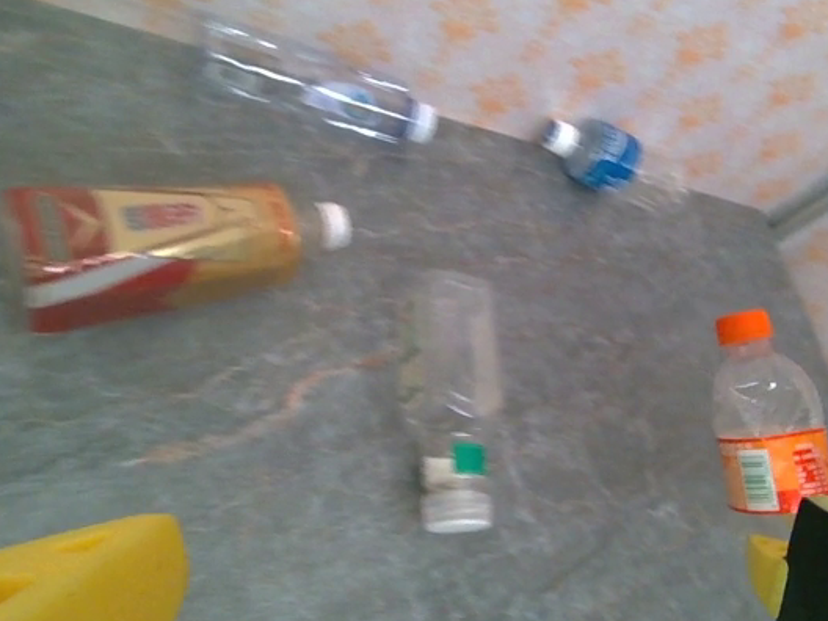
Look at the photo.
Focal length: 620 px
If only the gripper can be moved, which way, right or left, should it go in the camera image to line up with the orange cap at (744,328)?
Right

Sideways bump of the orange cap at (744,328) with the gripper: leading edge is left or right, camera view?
Right

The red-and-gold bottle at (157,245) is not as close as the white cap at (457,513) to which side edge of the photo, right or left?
Right

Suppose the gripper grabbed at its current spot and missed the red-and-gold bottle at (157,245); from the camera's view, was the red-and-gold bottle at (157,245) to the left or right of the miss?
Left

